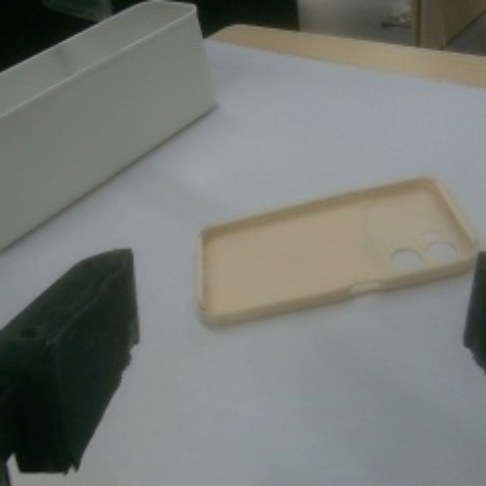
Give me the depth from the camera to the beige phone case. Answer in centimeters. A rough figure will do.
28

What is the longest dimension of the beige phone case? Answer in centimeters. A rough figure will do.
17

